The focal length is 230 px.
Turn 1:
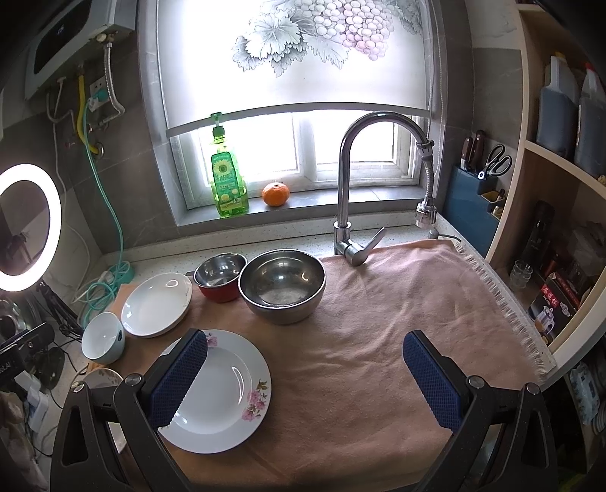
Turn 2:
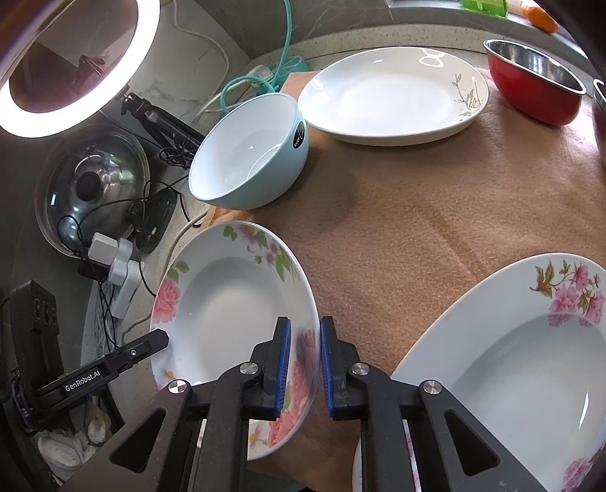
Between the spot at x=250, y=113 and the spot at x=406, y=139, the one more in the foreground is the spot at x=406, y=139.
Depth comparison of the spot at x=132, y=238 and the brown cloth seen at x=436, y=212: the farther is the spot at x=132, y=238.
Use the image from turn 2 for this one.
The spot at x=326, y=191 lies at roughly 18 cm from the camera.
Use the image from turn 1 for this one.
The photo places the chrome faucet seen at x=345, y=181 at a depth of 43 cm.
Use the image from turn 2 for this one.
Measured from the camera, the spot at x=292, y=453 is 12 cm away.
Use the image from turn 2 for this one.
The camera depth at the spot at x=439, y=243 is 13 cm.
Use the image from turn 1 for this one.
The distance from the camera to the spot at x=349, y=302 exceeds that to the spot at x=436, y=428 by 19 cm.
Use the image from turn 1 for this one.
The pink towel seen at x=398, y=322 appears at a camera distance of 37 cm.
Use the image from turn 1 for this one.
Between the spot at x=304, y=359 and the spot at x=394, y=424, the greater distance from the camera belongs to the spot at x=304, y=359.
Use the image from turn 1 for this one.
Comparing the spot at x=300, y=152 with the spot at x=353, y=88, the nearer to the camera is the spot at x=353, y=88.
